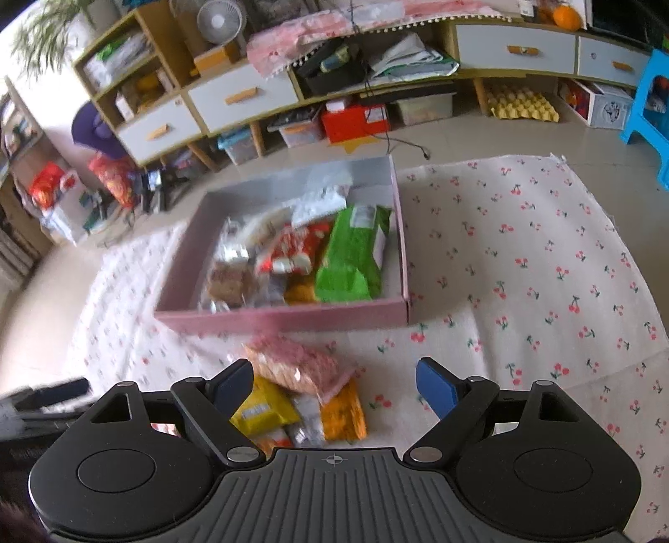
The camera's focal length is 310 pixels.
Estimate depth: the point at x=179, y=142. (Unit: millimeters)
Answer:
992 mm
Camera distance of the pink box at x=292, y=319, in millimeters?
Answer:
251 mm
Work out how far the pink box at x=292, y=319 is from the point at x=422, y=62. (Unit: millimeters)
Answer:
916 mm
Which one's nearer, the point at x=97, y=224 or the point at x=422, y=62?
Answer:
the point at x=422, y=62
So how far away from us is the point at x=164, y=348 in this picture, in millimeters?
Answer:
307 mm
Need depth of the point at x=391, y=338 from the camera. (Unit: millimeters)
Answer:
252 mm
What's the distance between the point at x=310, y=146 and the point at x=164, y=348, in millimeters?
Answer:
951 mm
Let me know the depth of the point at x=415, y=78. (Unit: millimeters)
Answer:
768 mm
